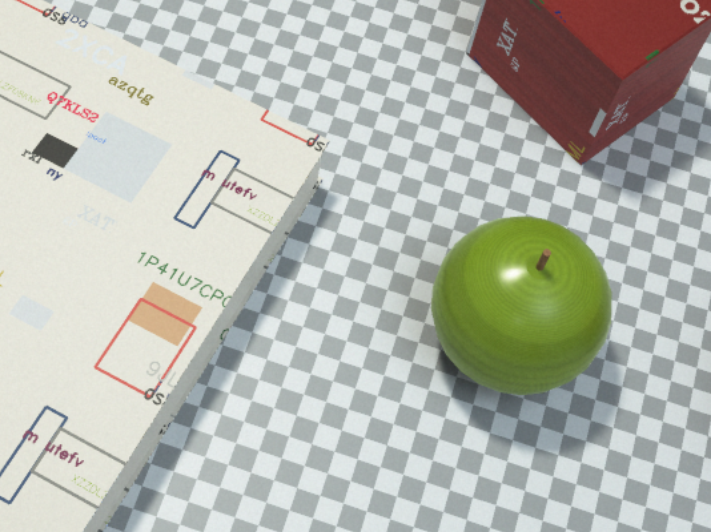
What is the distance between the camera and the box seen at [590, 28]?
475 millimetres
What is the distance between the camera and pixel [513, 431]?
465 millimetres
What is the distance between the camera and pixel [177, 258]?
451 millimetres
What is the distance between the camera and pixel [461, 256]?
443 millimetres
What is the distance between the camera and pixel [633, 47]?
474 millimetres
